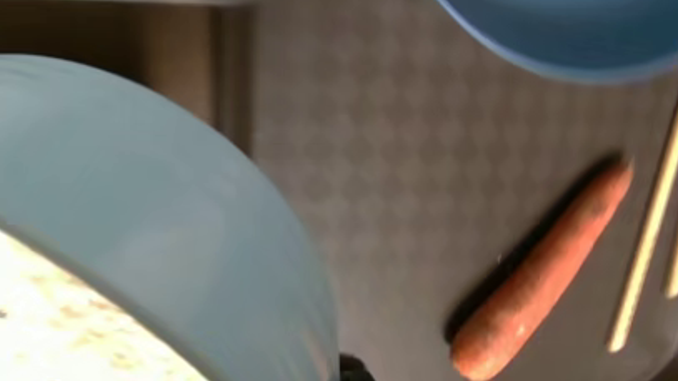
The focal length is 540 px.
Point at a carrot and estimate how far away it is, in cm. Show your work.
Position in the image: (490, 338)
Edges: (460, 373), (632, 179)
Span in the image = sqrt((632 - 460)**2 + (373 - 179)**2) = 259 px
Real span ~ 13.1 cm
Depth = focal length * real span / span in the image = 540 * 13.1 / 259 = 27.3 cm
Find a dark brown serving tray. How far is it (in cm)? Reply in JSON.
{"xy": [420, 145], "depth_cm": 24.8}
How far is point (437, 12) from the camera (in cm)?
23.1
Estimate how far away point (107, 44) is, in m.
0.20
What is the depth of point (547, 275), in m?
0.26
